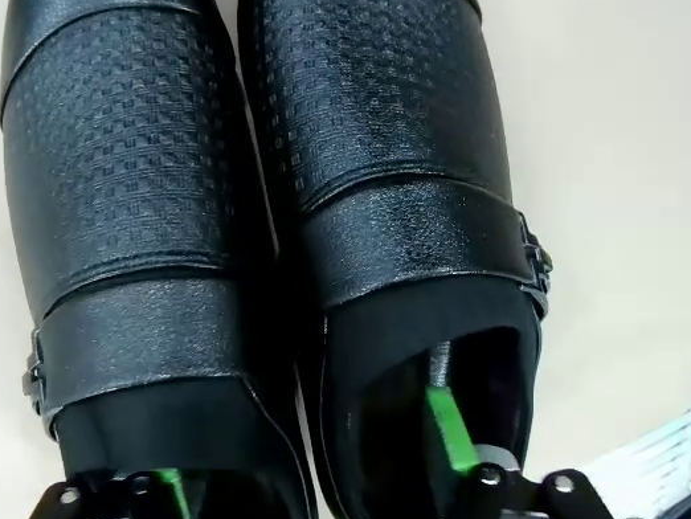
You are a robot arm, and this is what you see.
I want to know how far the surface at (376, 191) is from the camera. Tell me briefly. Estimated at 0.105 m.
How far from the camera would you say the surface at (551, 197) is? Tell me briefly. Depth: 0.204 m.
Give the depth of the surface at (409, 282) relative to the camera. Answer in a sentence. I'd estimate 0.098 m.
